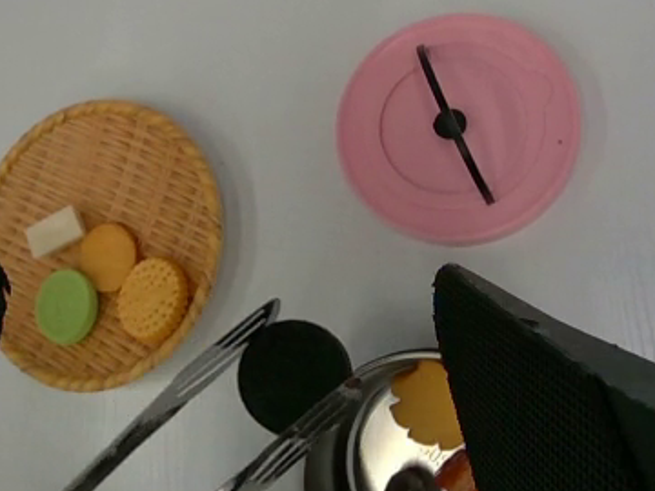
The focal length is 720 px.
Query: Report the depth value at the round orange biscuit seen at (151, 297). Answer in a sentence.
Result: I'd say 40 cm.
Query: the pink lid, width
Answer in a sentence.
Result: It measures about 12 cm.
Query: Estimate depth: the pink lid. Answer in a sentence.
Result: The depth is 37 cm.
